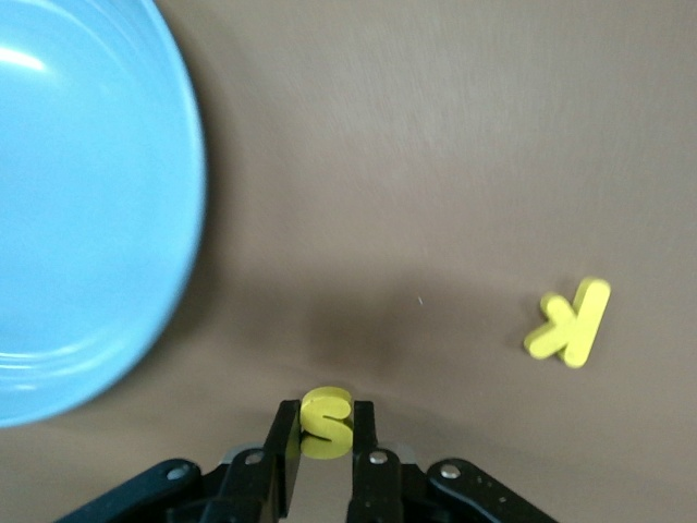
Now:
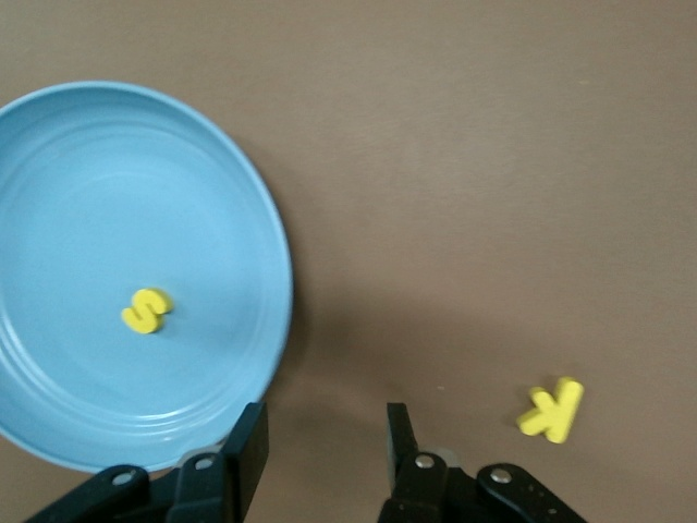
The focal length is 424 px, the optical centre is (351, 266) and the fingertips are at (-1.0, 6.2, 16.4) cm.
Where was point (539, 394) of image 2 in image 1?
[553, 301]
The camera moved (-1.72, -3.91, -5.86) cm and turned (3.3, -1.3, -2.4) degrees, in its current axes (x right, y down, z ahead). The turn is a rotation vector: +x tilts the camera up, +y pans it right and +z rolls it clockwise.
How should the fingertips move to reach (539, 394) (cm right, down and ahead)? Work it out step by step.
Same point in image 1: (553, 301)
Lens distortion: small
With the camera's turn undone = (553, 301) rotated by (-3.3, 1.3, 2.4) degrees = (564, 335)
Shift in y = 335 - 394 = -59 px
Pixels from centre = 335 - 266 = 69 px
Depth = (focal length × move down - pixels from centre × move ahead) / shift = (424 × (-3.91) - 69 × (-5.86)) / (-59) = (-1657.84 - (-404.34)) / (-59) = -1253.5 / (-59) = 21.2 cm
Right of the camera = (x - centre x) × depth / focal length = (539 - 351) × 21.2 / 424 = 9.4 cm
Down from the camera = (y - centre y) × depth / focal length = (394 - 266) × 21.2 / 424 = 6.4 cm
Offset = (right, down, depth) - fingertips = (9.4, 6.4, 21.2) - (-1.0, 6.2, 16.4) = (10.4, 0.2, 4.8) cm
Between the fingers? no
